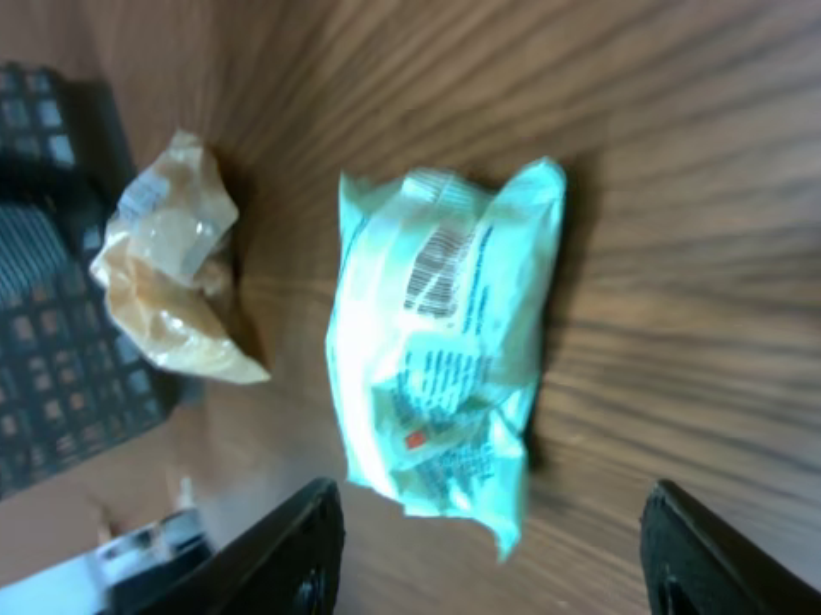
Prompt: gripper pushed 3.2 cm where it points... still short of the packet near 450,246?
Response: Yes.

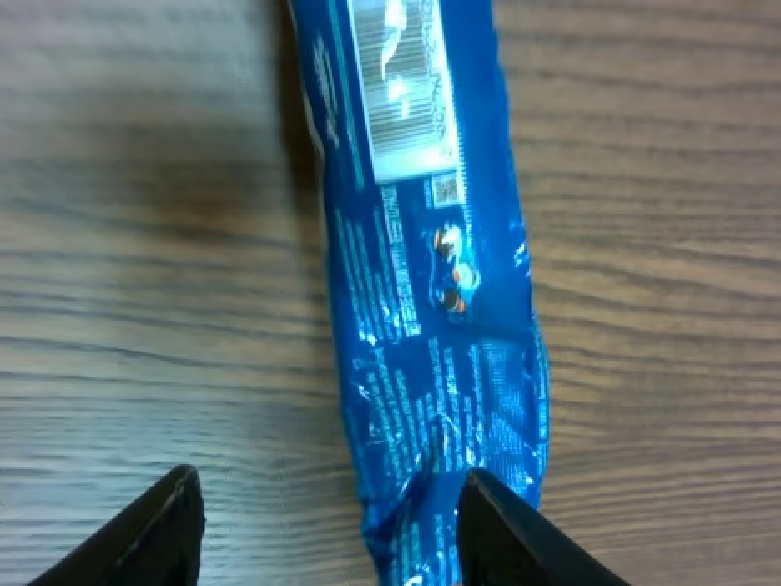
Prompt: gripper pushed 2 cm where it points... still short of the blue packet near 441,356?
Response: Yes.

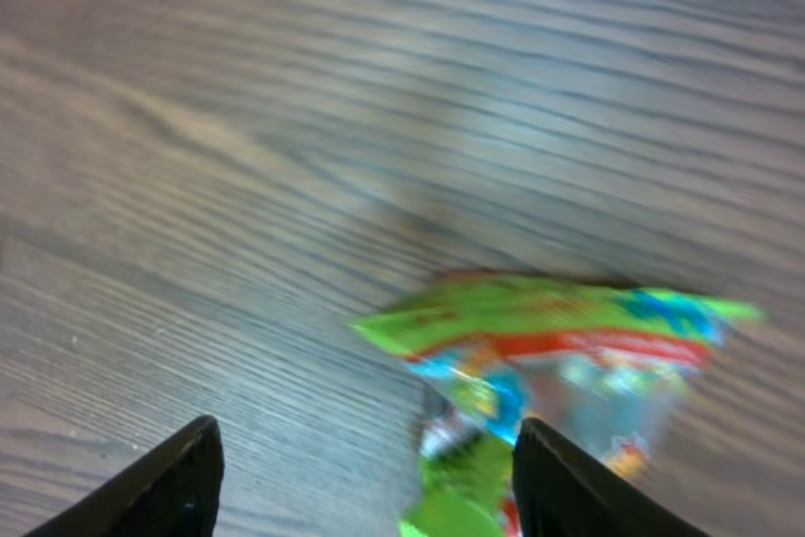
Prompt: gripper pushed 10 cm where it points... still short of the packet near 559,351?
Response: No.

